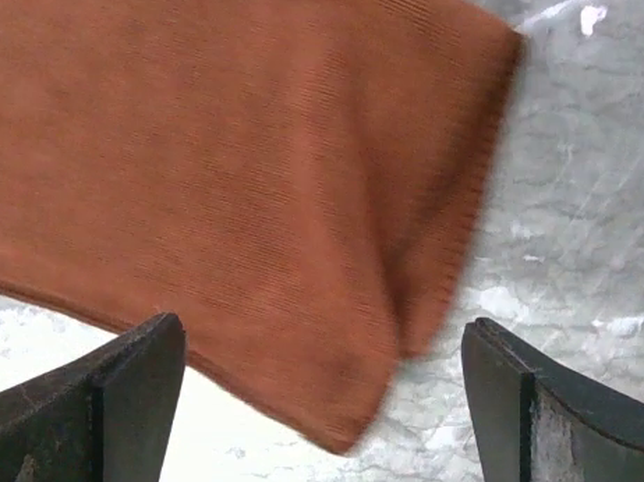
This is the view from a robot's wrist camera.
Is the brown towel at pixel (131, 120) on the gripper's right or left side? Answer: Left
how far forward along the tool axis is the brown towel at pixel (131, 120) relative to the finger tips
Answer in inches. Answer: 4.0 in
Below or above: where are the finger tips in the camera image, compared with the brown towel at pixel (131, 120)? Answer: Below
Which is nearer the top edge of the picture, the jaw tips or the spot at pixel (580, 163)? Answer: The spot at pixel (580, 163)
